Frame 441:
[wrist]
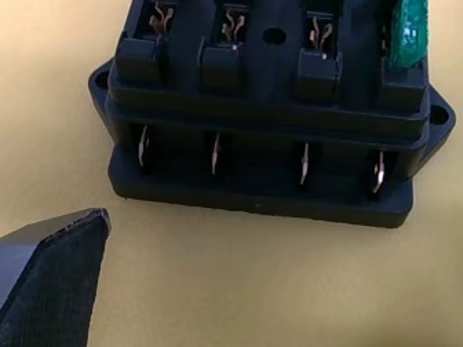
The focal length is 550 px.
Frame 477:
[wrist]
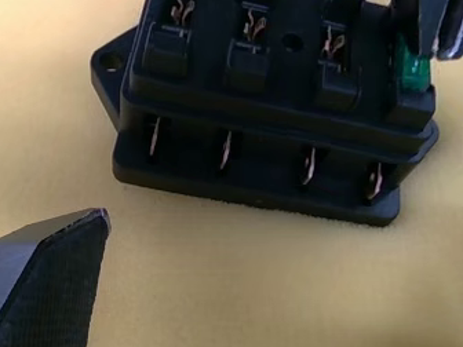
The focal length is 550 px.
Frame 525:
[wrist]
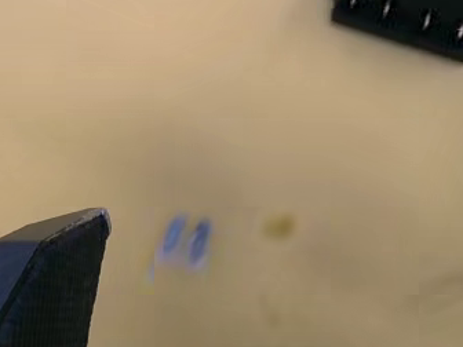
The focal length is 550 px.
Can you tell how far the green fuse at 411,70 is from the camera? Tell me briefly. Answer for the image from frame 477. Depth: 3.8 inches.
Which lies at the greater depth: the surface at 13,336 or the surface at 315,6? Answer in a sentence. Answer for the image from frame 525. I think the surface at 315,6.
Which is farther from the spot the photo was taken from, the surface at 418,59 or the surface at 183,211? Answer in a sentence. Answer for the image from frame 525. The more distant is the surface at 418,59.
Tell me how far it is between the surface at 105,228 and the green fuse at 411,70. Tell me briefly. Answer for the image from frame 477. About 2.5 inches apart.
